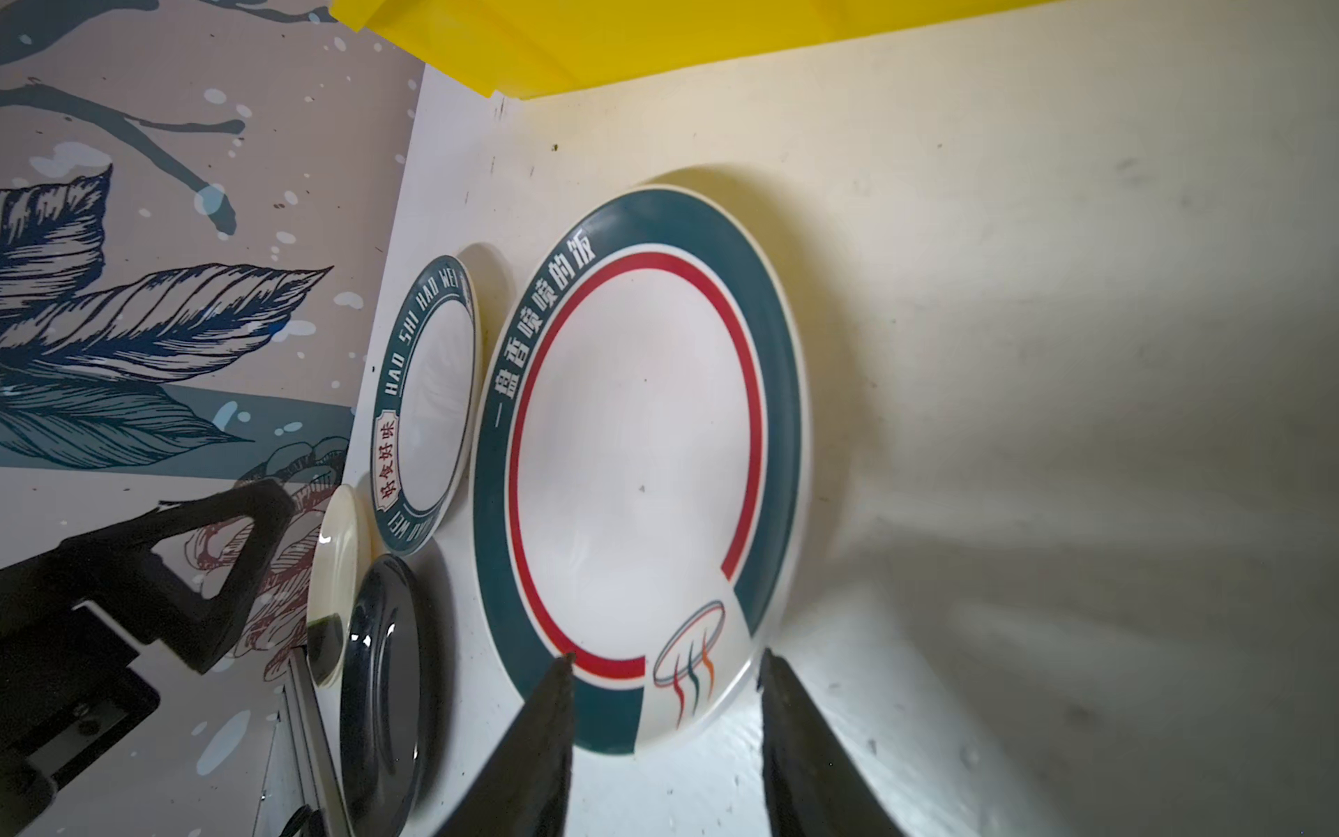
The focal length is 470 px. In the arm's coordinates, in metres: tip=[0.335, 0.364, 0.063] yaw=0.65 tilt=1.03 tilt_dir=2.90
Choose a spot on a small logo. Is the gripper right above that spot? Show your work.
Small logo: pixel (689, 653)
Going straight down, the gripper lands at: (752, 655)
Error right in the picture ≈ -0.027 m
Error up in the picture ≈ -0.004 m
Picture right, in the arm's axes = (cos(yaw), sin(yaw)) = (cos(0.65), sin(0.65)) = (0.796, 0.605)
Picture up, in the arm's axes = (-sin(yaw), cos(yaw)) = (-0.605, 0.796)
Move = error right * picture right + error up * picture up = -0.027 * (0.796, 0.605) + (-0.004) * (-0.605, 0.796) = (-0.019, -0.020) m
New position = tip + move = (0.335, 0.364) + (-0.019, -0.020) = (0.316, 0.344) m
Distance to move = sqrt((-0.019)^2 + (-0.020)^2) = 0.028 m
Lined up (within 0.02 m)? 0.028 >= 0.02, so no
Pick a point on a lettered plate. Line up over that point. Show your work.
Lettered plate: pixel (427, 391)
Going straight down, the gripper lands at: (752, 655)
Error right in the picture ≈ -0.267 m
Error up in the picture ≈ 0.124 m
Picture right, in the arm's axes = (cos(yaw), sin(yaw)) = (cos(0.65), sin(0.65)) = (0.796, 0.605)
Picture up, in the arm's axes = (-sin(yaw), cos(yaw)) = (-0.605, 0.796)
Move = error right * picture right + error up * picture up = -0.267 * (0.796, 0.605) + 0.124 * (-0.605, 0.796) = (-0.288, -0.063) m
New position = tip + move = (0.335, 0.364) + (-0.288, -0.063) = (0.047, 0.301) m
Distance to move = sqrt((-0.288)^2 + (-0.063)^2) = 0.295 m
Lined up before moving (within 0.02 m)? 0.295 >= 0.02, so no
